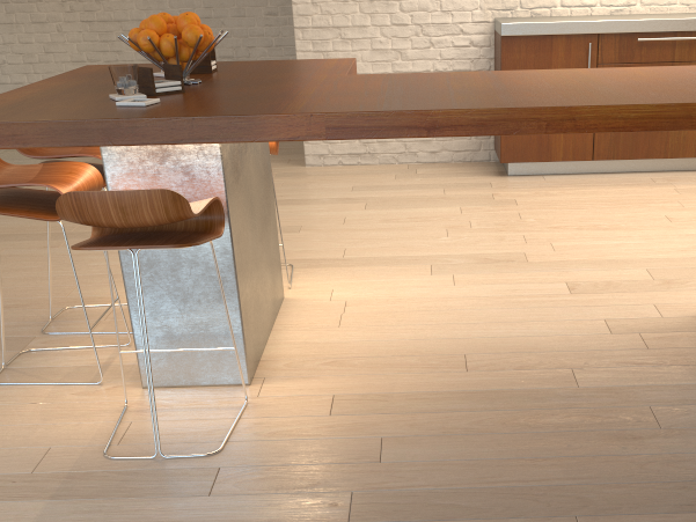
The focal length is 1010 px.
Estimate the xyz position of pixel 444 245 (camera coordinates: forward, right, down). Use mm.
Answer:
(5239, 485, -74)

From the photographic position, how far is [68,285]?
4.87 meters

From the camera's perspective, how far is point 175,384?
3544 millimetres

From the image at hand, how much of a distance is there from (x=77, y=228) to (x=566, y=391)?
11.5ft

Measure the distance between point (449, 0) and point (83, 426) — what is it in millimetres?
4751

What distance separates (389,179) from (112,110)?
391 centimetres

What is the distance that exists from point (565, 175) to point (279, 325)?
3.31 metres

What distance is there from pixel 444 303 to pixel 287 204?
2.24 m

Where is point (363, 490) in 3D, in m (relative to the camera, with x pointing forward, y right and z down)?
(2.72, 0.04, 0.61)

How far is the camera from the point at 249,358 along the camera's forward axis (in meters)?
3.55

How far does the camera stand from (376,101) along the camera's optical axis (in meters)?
3.15

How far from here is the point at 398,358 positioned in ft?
12.2

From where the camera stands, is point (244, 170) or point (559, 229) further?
point (559, 229)

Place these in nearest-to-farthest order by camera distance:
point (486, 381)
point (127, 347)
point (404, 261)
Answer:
point (486, 381)
point (127, 347)
point (404, 261)

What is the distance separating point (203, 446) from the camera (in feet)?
10.1

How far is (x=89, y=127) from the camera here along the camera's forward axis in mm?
3001

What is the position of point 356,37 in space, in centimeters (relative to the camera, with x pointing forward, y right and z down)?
(730, 7, -144)

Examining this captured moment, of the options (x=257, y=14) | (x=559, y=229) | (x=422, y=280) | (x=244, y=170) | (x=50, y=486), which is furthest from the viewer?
(x=257, y=14)

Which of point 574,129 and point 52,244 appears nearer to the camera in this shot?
point 574,129

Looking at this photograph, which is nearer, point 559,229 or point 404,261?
point 404,261

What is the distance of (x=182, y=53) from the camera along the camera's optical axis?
370 cm

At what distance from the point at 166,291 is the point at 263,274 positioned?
590 mm

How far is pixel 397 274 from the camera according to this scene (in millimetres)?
4767
